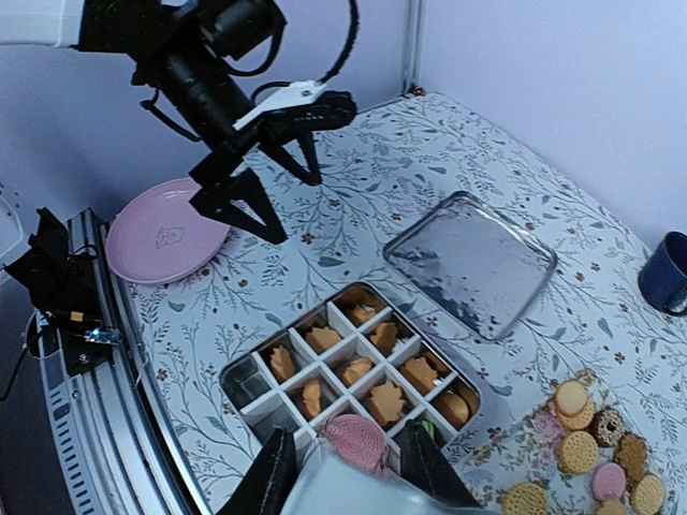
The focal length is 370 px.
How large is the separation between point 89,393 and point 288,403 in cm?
25.9

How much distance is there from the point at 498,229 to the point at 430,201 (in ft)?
0.353

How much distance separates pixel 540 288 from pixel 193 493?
0.462 metres

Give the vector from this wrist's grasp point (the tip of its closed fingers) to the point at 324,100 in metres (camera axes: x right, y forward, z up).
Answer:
(-0.016, 0.168, 0.170)

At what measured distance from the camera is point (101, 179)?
1.740 ft

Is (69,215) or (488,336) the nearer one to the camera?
(488,336)

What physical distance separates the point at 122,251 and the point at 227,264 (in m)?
0.170

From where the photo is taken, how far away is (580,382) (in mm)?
322

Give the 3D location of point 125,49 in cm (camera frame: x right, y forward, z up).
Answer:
(-16.8, 21.5, 15.7)

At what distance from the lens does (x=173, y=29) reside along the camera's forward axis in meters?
0.224

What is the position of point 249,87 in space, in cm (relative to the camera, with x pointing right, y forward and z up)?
(-16.9, 58.9, 29.8)

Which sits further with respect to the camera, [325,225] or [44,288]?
[325,225]

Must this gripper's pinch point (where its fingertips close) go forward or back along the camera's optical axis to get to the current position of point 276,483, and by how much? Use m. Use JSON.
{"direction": "back", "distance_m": 0.026}

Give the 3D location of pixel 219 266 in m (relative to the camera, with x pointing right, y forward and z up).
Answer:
(-0.163, 0.458, -0.015)

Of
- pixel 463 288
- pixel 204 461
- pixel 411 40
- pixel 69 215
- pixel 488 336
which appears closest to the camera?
pixel 204 461

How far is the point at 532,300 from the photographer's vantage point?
41.3 centimetres

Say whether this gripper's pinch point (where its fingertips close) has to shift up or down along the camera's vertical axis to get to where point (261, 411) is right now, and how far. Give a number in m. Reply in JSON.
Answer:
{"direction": "down", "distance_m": 0.089}

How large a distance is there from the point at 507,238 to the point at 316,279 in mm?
268

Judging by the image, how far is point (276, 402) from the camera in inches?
12.31

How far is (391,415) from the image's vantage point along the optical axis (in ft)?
0.997

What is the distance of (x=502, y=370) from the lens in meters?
0.360

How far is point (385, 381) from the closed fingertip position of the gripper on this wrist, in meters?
0.248

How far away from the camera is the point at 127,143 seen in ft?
1.717

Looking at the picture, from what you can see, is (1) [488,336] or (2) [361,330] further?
(1) [488,336]

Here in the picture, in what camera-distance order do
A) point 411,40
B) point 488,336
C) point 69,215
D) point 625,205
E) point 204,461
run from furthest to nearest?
point 411,40, point 69,215, point 625,205, point 488,336, point 204,461

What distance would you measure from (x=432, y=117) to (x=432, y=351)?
0.508m

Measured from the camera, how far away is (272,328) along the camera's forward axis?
402 millimetres
